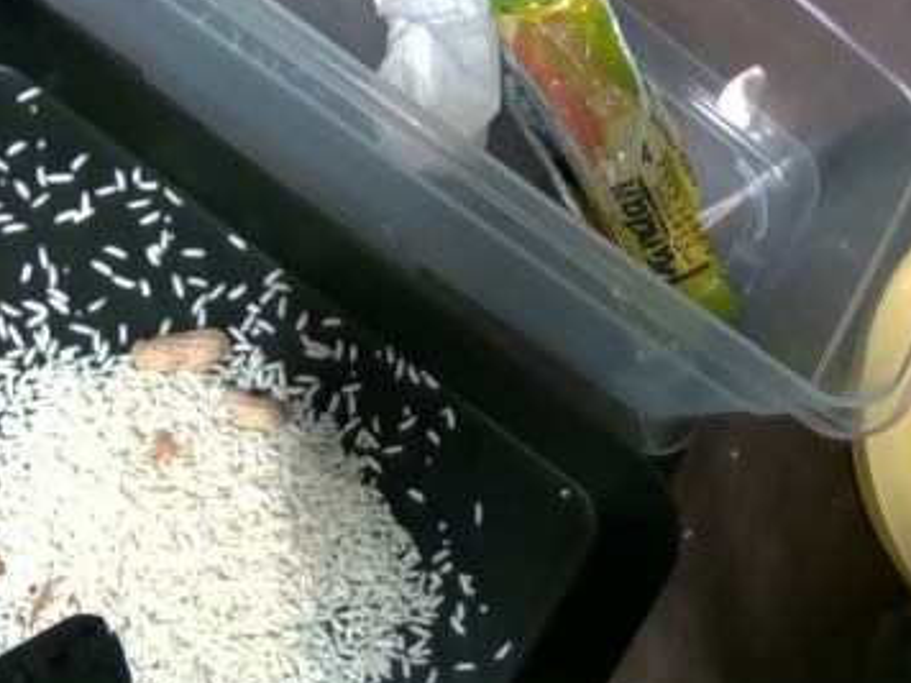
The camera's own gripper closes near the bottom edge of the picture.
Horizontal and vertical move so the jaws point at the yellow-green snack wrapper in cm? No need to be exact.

Right 3 cm, up 3 cm

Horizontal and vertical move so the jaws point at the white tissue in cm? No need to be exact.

Left 1 cm, up 4 cm

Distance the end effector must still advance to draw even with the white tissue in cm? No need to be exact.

Approximately 20 cm

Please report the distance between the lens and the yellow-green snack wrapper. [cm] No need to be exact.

Approximately 28 cm

